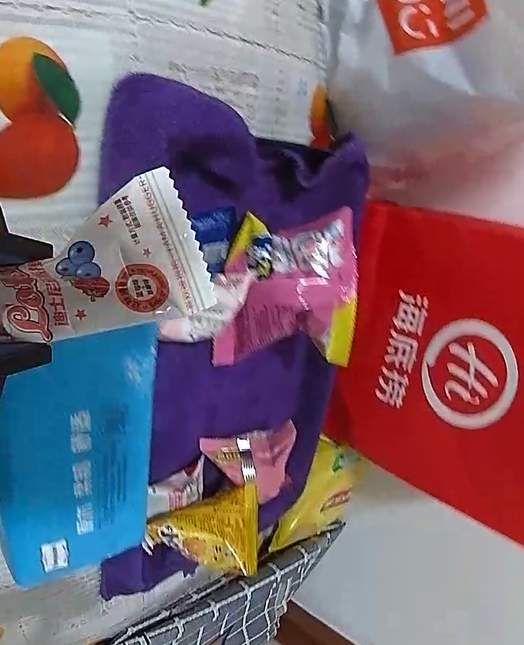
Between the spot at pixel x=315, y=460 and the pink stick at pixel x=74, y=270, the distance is 398 mm.
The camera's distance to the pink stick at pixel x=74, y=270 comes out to 99 mm.
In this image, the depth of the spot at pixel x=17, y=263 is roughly 92 mm.
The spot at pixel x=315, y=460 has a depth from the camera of 450 mm.
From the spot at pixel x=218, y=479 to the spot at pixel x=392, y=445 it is 157 mm.
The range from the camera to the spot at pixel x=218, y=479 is 370 mm.
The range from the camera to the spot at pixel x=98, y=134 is 203 mm.
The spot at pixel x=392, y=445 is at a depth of 377 mm.
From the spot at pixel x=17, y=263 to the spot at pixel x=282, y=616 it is 795 mm.
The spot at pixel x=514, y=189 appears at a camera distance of 372 mm.
